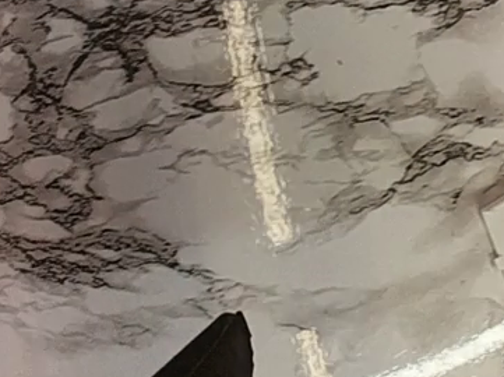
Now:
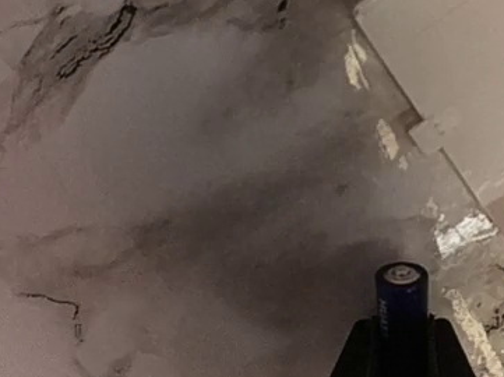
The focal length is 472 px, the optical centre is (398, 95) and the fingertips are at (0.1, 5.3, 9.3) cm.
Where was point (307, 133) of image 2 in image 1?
[455, 256]
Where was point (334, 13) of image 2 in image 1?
[473, 208]
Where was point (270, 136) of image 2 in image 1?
[441, 255]
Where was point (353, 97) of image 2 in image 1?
[474, 243]
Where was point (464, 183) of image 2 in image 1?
out of view
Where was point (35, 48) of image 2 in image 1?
[339, 196]
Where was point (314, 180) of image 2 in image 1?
[453, 277]
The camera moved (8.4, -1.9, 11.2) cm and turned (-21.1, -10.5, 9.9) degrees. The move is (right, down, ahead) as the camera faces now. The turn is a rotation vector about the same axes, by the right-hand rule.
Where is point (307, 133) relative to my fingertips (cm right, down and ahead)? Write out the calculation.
Same point in image 1: (455, 256)
Lens distortion: small
Without the rotation = (455, 256) rotated by (21.1, 10.5, -9.9) degrees = (553, 60)
Disparity in x = 553 - 307 = 246 px
Pixels from centre = 553 - 398 = 155 px
Depth = (focal length × move right - pixels from centre × move ahead) / disparity = (472 × 8.4 - 155 × 11.2) / 246 = (3964.8 - 1736) / 246 = 2228.8 / 246 = 9.1 cm
Right of the camera = (x - centre x) × depth / focal length = (307 - 398) × 9.1 / 472 = -1.8 cm
Down from the camera = (y - centre y) × depth / focal length = (133 - 95) × 9.1 / 472 = 0.7 cm
From the fingertips = (right, down, depth) - fingertips = (-1.8, 0.7, 9.1) - (0.1, 5.3, 9.3) = (-1.9, -4.6, -0.2) cm
Would the fingertips close on that exact spot? no
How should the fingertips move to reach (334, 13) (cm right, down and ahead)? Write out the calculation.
Same point in image 1: (473, 208)
Lens distortion: small
Without the rotation = (473, 208) rotated by (21.1, 10.5, -9.9) degrees = (568, 10)
Disparity in x = 568 - 334 = 234 px
Pixels from centre = 568 - 398 = 170 px
Depth = (focal length × move right - pixels from centre × move ahead) / disparity = (472 × 8.4 - 170 × 11.2) / 234 = (3964.8 - 1904) / 234 = 2060.8 / 234 = 8.8 cm
Right of the camera = (x - centre x) × depth / focal length = (334 - 398) × 8.8 / 472 = -1.2 cm
Down from the camera = (y - centre y) × depth / focal length = (13 - 95) × 8.8 / 472 = -1.5 cm
From the fingertips = (right, down, depth) - fingertips = (-1.2, -1.5, 8.8) - (0.1, 5.3, 9.3) = (-1.3, -6.8, -0.5) cm
Would the fingertips close on that exact spot? no
